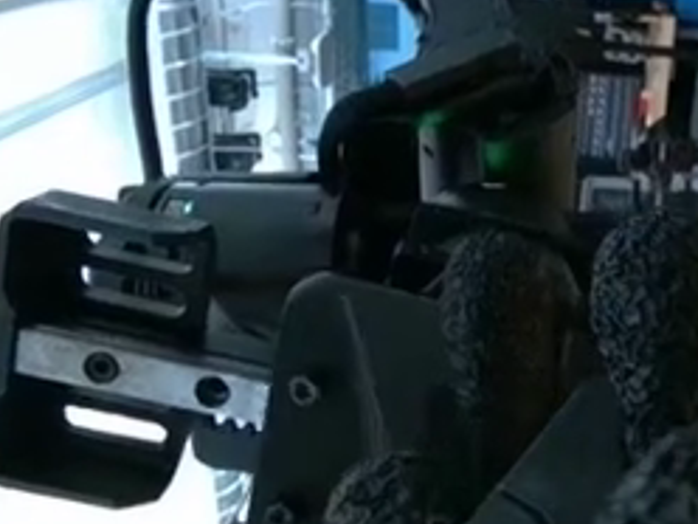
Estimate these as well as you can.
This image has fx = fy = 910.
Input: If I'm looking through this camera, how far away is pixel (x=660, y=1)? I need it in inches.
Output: 166.6in
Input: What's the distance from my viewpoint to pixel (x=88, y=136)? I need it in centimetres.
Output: 393.9cm
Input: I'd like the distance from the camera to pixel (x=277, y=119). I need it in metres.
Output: 4.535m
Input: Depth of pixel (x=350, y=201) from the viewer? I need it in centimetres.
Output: 26.8cm
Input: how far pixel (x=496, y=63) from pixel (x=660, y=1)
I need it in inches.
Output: 172.4in
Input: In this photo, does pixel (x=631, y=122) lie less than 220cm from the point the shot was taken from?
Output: no
